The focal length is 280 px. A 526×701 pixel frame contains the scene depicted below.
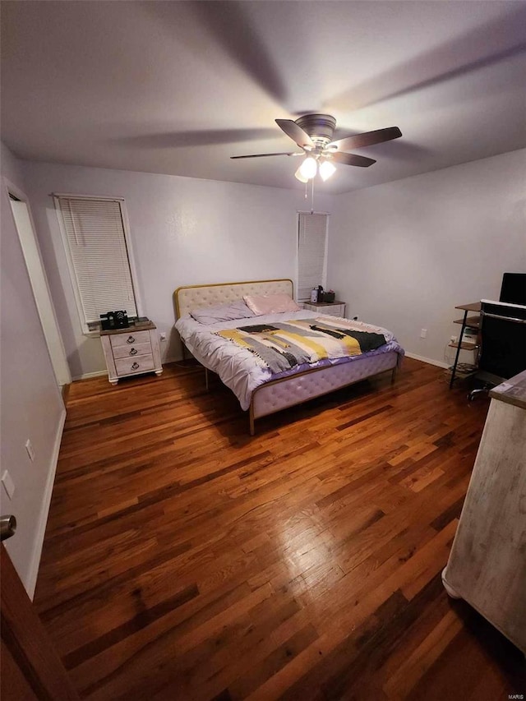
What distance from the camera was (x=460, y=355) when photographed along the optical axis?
359 centimetres

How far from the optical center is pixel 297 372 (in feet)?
8.27

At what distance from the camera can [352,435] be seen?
2432 mm

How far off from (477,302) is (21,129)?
15.5 ft

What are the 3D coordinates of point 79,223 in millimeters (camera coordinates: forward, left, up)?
(3227, 2127, 1465)

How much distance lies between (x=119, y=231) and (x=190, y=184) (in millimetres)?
1111

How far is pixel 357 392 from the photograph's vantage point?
3178mm

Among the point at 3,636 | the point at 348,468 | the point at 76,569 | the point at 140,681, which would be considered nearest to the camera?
the point at 3,636

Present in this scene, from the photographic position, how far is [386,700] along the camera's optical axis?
1.00m

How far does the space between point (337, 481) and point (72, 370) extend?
133 inches

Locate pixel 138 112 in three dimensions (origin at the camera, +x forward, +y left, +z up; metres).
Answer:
(1.96, 0.88, 1.68)

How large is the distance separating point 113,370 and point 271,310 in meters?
2.25

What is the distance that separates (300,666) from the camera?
108 centimetres

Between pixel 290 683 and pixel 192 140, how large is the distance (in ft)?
11.5

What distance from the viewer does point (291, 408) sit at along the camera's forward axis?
9.41ft

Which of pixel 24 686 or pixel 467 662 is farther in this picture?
pixel 467 662

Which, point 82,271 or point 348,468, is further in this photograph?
point 82,271

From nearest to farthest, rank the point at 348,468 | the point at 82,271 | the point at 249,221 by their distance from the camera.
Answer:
1. the point at 348,468
2. the point at 82,271
3. the point at 249,221

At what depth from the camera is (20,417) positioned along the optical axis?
1633 mm

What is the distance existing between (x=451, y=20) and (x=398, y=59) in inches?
10.6

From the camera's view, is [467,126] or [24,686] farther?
[467,126]

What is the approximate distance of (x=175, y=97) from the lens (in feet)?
5.86

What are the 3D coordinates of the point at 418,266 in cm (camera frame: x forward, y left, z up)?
(385, -215, 116)
